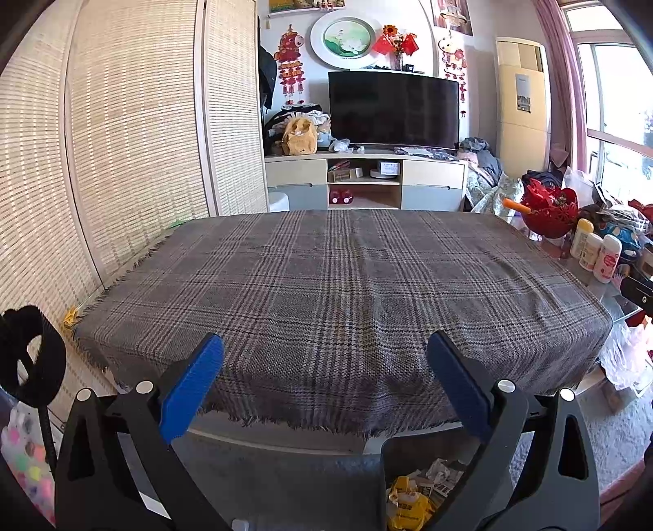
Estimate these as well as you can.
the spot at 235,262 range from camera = 0.45 m
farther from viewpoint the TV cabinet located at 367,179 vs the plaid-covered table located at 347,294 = the TV cabinet
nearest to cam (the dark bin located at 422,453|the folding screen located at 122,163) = the dark bin
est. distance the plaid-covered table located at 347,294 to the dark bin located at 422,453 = 0.27 m
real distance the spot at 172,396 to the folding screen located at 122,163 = 0.79 m
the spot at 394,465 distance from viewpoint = 0.25 m
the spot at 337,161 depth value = 1.67 m
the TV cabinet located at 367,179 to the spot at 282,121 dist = 0.77 m
